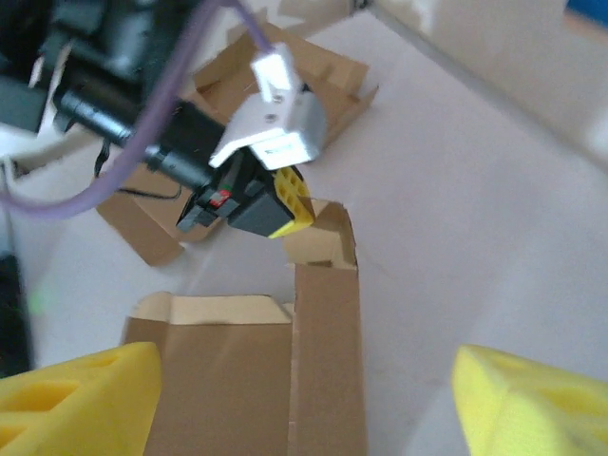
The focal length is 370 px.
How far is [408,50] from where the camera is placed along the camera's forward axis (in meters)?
0.637

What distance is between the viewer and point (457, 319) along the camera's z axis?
1.323 feet

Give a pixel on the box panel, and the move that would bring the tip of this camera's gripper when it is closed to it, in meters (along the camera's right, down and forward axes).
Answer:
[238,381], offset (-0.070, 0.133, 0.310)

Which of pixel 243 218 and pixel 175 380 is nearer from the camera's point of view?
pixel 243 218

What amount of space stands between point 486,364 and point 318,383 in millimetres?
168

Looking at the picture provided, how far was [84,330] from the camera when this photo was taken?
1.516 ft

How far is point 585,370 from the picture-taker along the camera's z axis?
362 millimetres

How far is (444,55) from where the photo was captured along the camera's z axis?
2.058ft

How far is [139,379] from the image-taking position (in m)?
0.083

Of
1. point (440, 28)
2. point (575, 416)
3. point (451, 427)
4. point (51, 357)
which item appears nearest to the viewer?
point (575, 416)

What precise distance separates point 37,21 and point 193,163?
118 millimetres

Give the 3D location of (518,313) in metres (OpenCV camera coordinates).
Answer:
(0.231, 0.092, 0.397)

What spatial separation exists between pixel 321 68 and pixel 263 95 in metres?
0.429

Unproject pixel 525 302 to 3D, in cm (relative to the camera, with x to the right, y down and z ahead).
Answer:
(24.2, 8.1, 40.1)

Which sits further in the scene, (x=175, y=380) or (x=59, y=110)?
(x=175, y=380)

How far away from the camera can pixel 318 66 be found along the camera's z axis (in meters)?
0.629

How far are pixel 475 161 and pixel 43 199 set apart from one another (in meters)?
0.651

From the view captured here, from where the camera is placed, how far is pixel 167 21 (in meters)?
0.200
